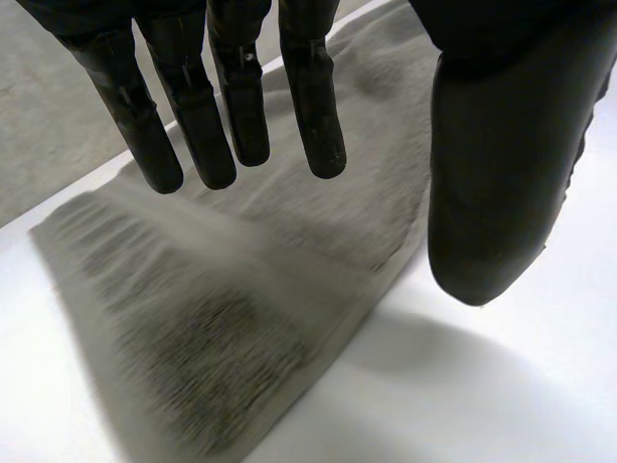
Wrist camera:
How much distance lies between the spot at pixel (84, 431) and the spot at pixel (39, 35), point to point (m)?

0.530 m

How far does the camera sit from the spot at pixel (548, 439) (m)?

0.189 m

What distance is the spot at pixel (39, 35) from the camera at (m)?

0.534 m

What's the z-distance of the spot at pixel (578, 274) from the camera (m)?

0.253 m

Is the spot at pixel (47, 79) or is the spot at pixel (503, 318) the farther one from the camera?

the spot at pixel (47, 79)

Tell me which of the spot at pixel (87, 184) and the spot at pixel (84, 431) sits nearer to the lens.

the spot at pixel (84, 431)

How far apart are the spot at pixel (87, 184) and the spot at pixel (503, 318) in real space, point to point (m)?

0.561 m

